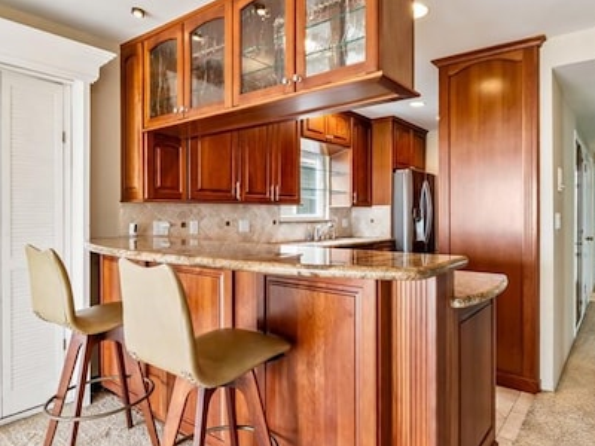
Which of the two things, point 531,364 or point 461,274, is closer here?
point 461,274

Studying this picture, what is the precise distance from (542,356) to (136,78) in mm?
3367

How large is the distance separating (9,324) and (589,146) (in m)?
6.61

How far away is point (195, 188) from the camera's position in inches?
125

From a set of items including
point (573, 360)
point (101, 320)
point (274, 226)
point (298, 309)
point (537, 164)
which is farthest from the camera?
point (274, 226)

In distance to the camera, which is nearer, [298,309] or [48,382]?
[298,309]

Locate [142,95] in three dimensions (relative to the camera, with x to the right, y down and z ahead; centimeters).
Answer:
(-102, -86, 290)

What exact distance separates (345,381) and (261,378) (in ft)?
1.49

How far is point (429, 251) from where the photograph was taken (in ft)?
15.1

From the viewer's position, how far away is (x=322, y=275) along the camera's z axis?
4.23 feet

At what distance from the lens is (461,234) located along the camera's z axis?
2.87m

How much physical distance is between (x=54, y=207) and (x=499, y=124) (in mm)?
2945

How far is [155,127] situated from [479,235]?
7.70 feet

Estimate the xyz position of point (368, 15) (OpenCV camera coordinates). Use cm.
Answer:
(30, -85, 162)

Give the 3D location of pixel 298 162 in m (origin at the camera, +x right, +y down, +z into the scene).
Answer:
(0.04, -0.58, 3.94)

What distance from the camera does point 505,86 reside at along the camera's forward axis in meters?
2.63

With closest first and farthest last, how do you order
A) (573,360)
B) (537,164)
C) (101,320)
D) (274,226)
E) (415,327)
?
(415,327)
(101,320)
(537,164)
(573,360)
(274,226)

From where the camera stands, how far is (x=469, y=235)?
2.83 metres

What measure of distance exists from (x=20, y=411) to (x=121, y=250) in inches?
52.0

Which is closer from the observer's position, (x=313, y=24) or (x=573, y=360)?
(x=313, y=24)

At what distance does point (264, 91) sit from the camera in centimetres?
210

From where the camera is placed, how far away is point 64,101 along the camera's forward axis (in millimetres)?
2763

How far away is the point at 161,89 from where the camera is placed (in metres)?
2.78
